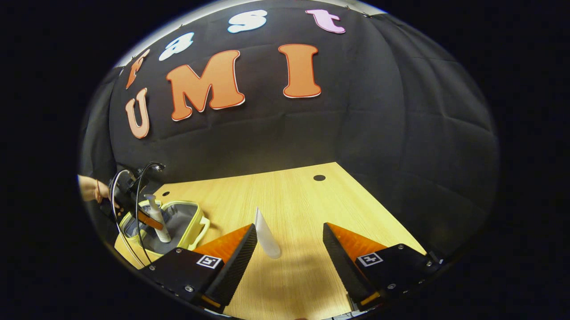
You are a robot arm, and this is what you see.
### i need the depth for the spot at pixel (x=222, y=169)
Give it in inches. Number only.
26.6

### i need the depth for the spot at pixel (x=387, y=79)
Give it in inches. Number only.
17.6

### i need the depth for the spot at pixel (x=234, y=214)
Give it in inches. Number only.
17.6

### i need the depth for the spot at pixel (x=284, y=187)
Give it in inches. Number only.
22.8

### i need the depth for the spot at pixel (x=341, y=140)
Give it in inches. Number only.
27.8

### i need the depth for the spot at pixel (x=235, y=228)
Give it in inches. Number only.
15.0

